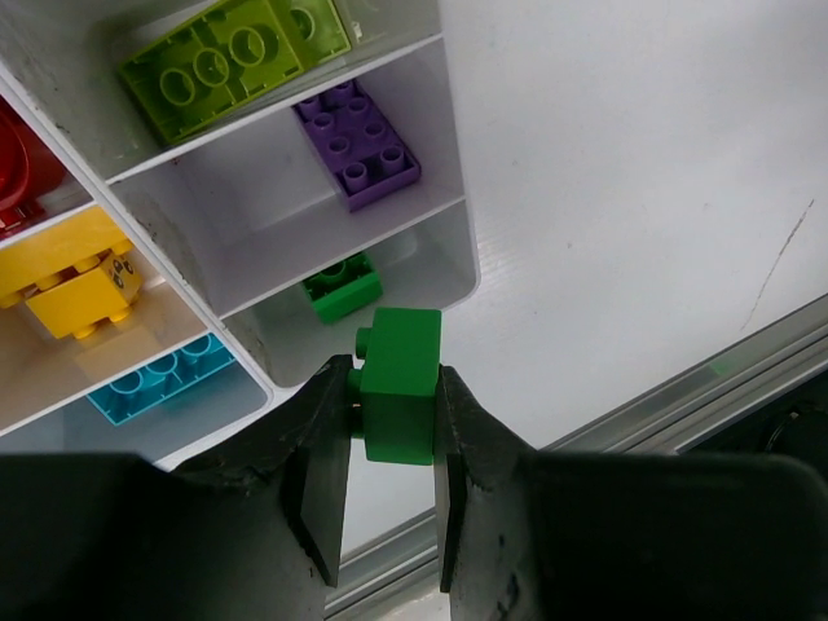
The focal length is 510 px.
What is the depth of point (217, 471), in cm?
6.7
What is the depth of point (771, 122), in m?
0.313
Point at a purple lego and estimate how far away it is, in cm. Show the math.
Location: (355, 139)
Opposite edges: (324, 161), (389, 124)
Apparent size = √((389 − 324)² + (161 − 124)²) = 75 px
Physical size ≈ 3.0 cm
Distance = focal length × physical size / apparent size = 510 × 3.0 / 75 = 20.4 cm
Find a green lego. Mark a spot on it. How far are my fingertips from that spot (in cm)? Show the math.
Where the fingertips would meet: pixel (393, 372), depth ≈ 14.9 cm
Green lego: pixel (395, 381), depth ≈ 12.5 cm
Forward = object depth − fingertip depth = 12.5 − 14.9 = -2.4 cm
Right of the fingertips ≈ 0.1 cm
Down from the fingertips ≈ 0.0 cm
Distance = √(forward² + right² + down²) = √((-2.4)² + 0.1² + 0.0²) = 2.4 cm
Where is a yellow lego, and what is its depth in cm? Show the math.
Location: (98, 294)
Opposite edges: (75, 276), (100, 320)
Apparent size = √((100 − 75)² + (320 − 276)²) = 51 px
Physical size ≈ 2.0 cm
Distance = focal length × physical size / apparent size = 510 × 2.0 / 51 = 20.0 cm
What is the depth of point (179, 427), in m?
0.210
